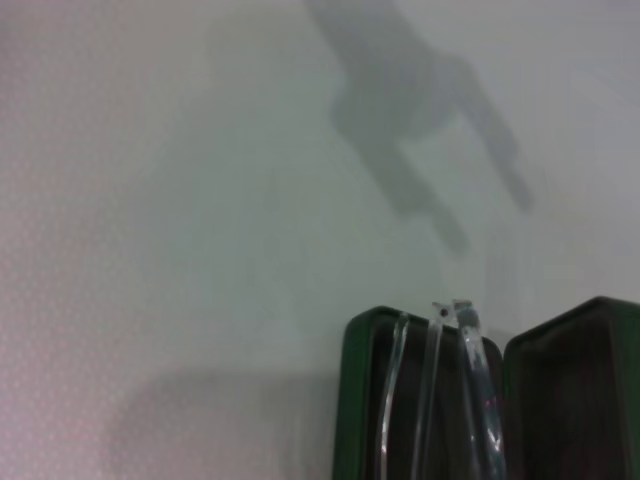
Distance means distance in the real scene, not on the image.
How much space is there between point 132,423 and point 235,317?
0.146 feet

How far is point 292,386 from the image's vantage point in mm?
199

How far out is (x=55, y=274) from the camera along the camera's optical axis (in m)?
0.170

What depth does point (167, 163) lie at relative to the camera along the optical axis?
0.660 ft

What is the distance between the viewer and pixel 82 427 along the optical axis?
16.2 cm

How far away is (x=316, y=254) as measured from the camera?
8.75 inches

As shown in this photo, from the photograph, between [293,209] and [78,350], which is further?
[293,209]

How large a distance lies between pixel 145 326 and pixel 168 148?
2.41 inches

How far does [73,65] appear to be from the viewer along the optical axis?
7.66 inches

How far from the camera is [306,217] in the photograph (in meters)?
0.225

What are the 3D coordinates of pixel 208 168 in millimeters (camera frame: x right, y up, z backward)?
(-41, 25, -209)

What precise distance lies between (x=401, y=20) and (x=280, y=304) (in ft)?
0.548

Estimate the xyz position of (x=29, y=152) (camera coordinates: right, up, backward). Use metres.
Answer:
(-0.086, 0.026, -0.178)

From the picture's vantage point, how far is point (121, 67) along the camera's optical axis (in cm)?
20.4

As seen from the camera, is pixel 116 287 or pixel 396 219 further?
pixel 396 219

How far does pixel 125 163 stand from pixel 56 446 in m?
0.086

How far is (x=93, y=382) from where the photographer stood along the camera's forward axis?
0.167m

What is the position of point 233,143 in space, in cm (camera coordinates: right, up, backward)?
(-3.4, 3.6, -21.8)

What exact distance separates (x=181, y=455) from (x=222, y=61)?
0.140m

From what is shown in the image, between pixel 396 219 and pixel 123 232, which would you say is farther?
pixel 396 219
